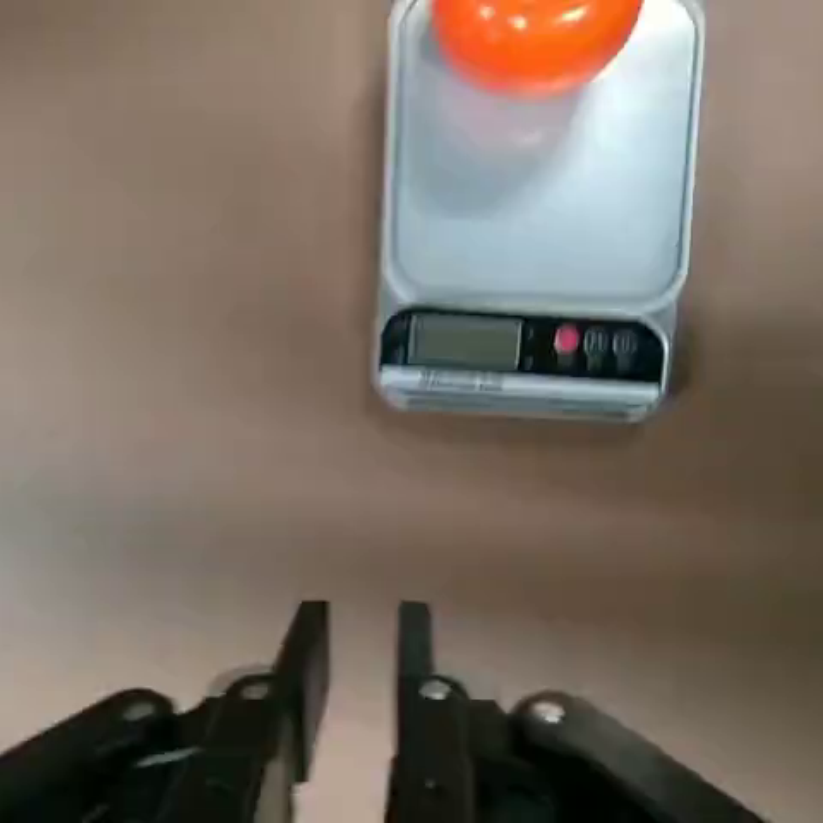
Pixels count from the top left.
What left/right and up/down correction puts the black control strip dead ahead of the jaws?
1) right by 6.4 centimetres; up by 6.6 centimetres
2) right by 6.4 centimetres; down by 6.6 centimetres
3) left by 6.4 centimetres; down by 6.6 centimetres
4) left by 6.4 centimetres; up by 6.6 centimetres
1) right by 6.4 centimetres; up by 6.6 centimetres
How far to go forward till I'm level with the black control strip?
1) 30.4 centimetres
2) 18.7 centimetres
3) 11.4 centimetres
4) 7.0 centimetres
2) 18.7 centimetres
